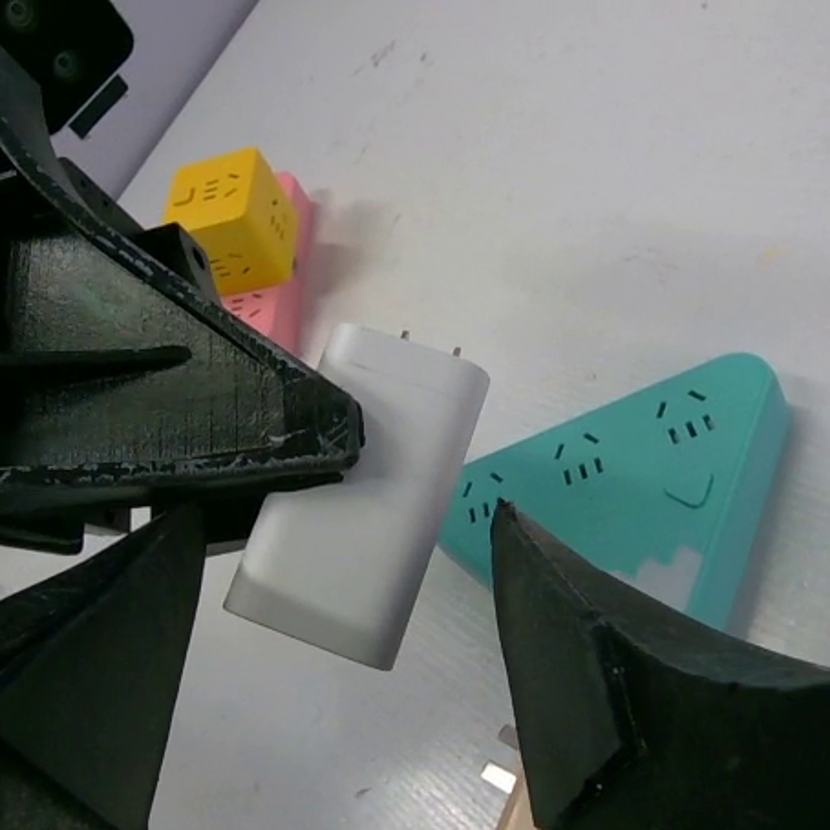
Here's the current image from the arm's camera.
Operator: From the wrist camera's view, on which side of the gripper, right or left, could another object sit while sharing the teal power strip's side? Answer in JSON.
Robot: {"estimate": "right"}
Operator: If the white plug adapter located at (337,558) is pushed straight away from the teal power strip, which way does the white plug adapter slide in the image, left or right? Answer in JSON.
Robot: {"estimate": "left"}
